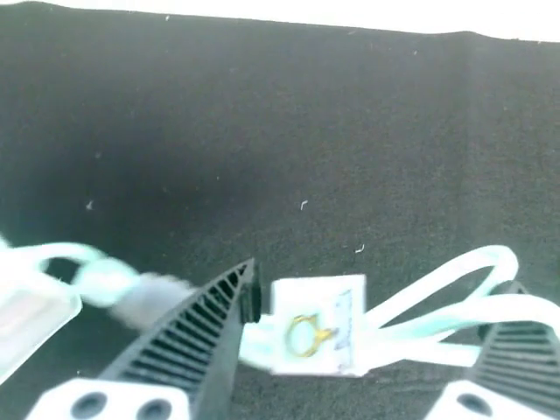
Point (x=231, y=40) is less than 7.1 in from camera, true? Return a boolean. false
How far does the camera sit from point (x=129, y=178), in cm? 33.5
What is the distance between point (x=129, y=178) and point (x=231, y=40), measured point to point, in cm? 16.4
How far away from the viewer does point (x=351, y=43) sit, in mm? 379
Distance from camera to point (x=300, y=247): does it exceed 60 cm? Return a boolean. false
